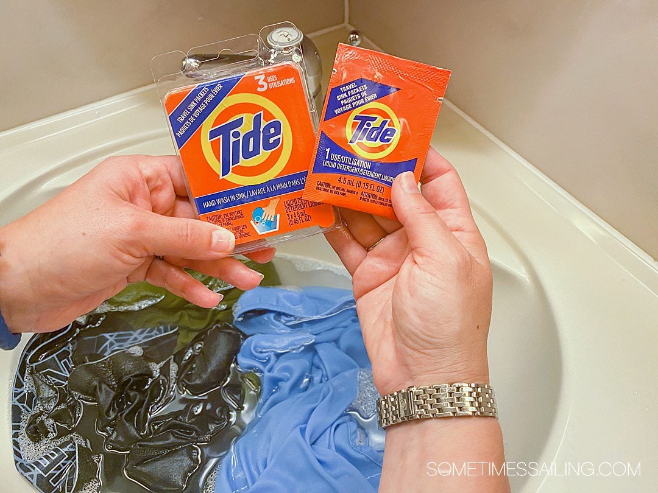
How long would a straight line from the silver wristwatch near (436,403) to the clear plastic packaging near (246,134) be? Use m. 0.163
Pick the nearer of the spot at (159,311) and the silver wristwatch. silver wristwatch
What's the distance to the clear plastic packaging from the camera position? Use m. 0.406
